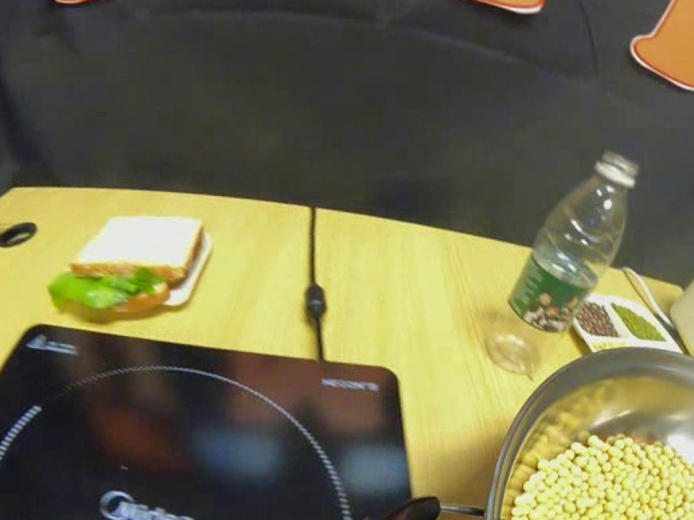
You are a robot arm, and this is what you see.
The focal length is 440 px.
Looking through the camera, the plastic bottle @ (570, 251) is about 30cm away.
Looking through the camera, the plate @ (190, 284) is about 39cm away.
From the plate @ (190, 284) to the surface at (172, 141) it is 27cm.
